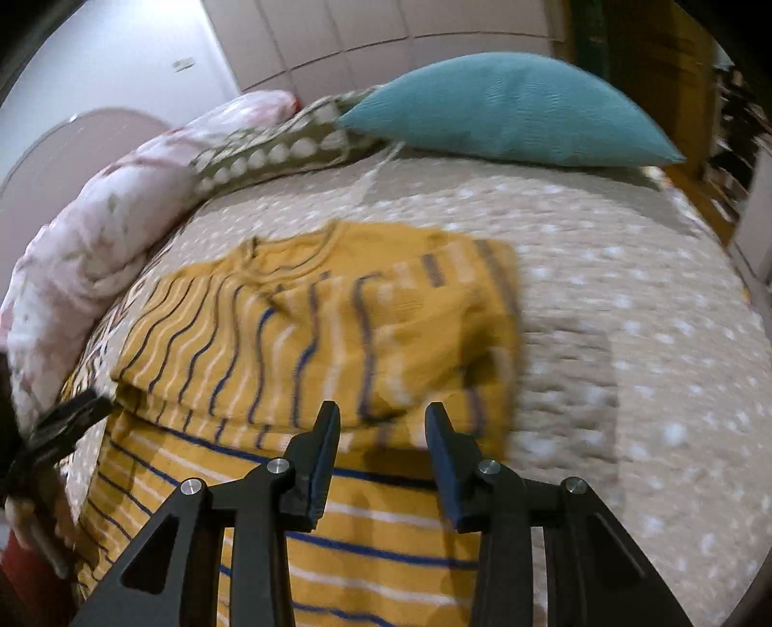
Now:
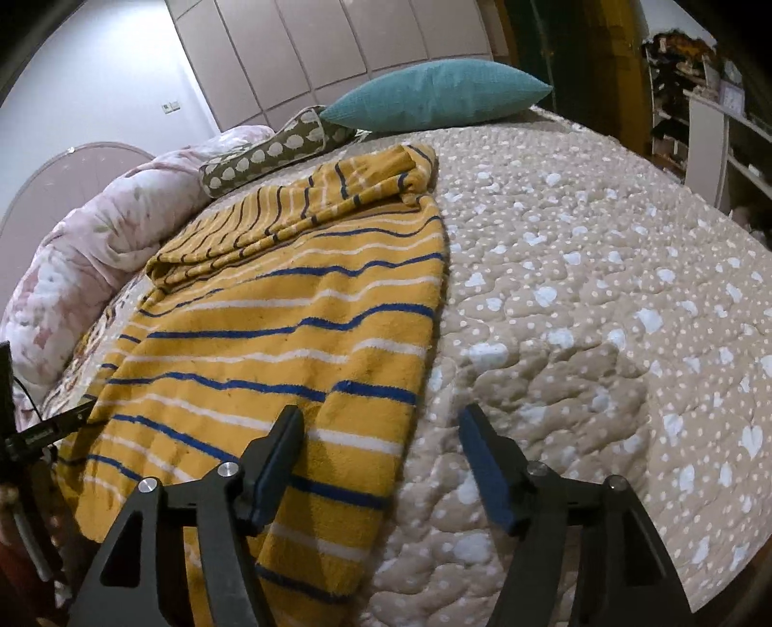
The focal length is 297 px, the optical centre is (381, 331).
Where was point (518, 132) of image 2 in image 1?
[630, 223]
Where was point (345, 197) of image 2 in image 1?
[365, 416]
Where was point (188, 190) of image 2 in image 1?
[174, 192]
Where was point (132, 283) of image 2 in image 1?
[112, 320]
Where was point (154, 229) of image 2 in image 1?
[135, 243]
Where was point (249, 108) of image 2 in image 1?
[270, 66]
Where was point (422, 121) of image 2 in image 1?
[490, 150]
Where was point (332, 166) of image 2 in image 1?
[347, 288]
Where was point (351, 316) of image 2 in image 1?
out of view
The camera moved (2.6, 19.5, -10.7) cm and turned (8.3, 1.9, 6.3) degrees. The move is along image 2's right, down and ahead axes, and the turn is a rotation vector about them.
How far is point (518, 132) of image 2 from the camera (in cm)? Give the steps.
Same point in image 1: (630, 223)
Lens distortion: too large to triangulate
Depth: about 33.5 cm
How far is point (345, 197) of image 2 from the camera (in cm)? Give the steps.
Same point in image 1: (365, 416)
Lens distortion: too large to triangulate
Depth: about 25.5 cm
